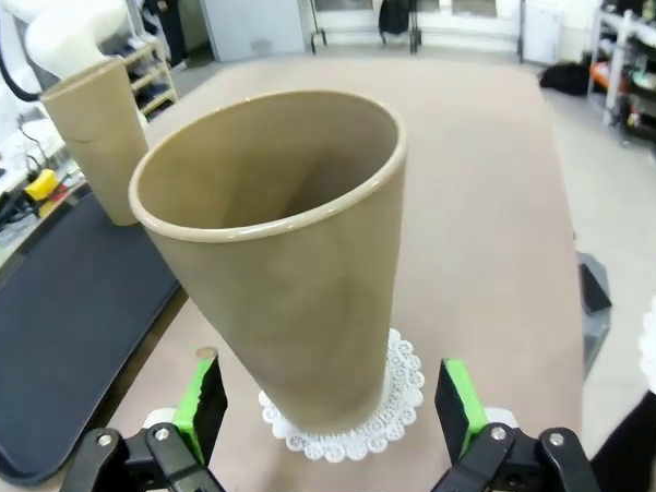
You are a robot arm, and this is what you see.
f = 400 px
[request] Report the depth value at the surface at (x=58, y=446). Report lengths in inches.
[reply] 7.9 inches
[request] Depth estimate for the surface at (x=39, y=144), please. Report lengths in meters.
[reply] 0.888 meters
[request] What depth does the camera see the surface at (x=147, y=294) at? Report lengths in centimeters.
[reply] 29.6 centimeters
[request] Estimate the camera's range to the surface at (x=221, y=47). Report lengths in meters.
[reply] 3.898 meters
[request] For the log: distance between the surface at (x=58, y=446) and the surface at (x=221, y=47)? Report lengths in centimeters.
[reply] 448.4 centimeters
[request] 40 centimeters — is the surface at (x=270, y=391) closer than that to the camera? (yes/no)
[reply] Yes
